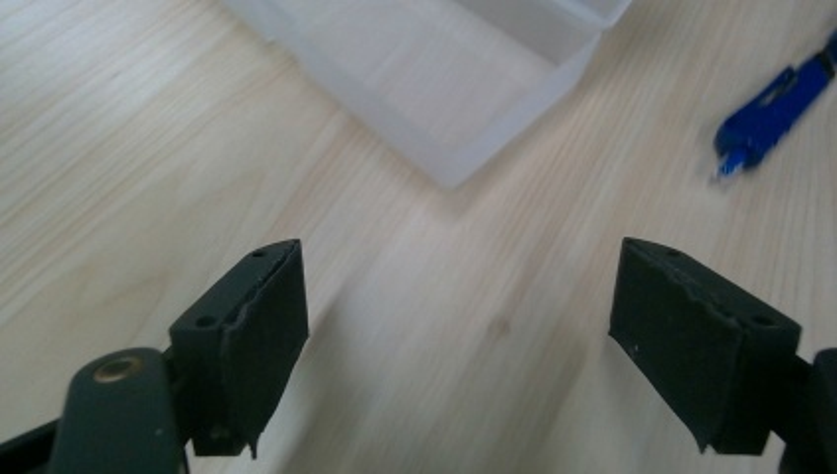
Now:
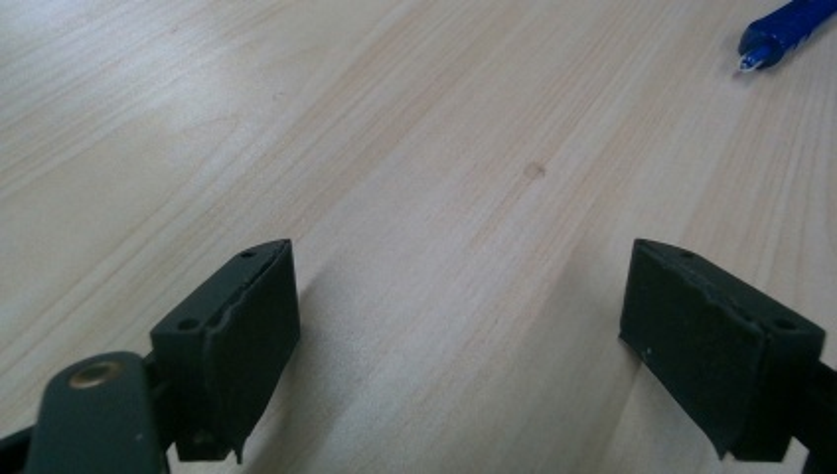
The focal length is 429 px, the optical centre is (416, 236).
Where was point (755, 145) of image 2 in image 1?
[735, 272]
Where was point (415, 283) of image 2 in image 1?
out of view
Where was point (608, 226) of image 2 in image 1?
[580, 395]
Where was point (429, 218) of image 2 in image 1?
[382, 401]
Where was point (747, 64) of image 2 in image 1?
[724, 171]
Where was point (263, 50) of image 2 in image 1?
[191, 180]
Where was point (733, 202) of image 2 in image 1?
hidden
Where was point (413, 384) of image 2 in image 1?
out of view
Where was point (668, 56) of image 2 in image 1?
[639, 157]
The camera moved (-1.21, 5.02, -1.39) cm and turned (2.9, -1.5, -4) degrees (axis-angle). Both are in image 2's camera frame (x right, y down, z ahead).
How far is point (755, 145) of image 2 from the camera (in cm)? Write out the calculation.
Match in image 1: (735, 272)
Lens distortion: small
Corrected for the turn = (735, 272) rotated by (-2.9, 1.5, 4) degrees = (751, 318)
Disparity in y = 318 - 145 = 173 px
Pixels from centre = 318 - 236 = 82 px
Depth = (focal length * move down - pixels from centre * move ahead) / disparity = (429 * 5.02 - 82 * (-1.39)) / 173 = (2153.58 - (-113.98)) / 173 = 2267.56 / 173 = 13.1 cm
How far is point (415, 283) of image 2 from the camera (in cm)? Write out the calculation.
Match in image 1: out of view, so can't triangulate
Estimated depth ~ 10.8 cm
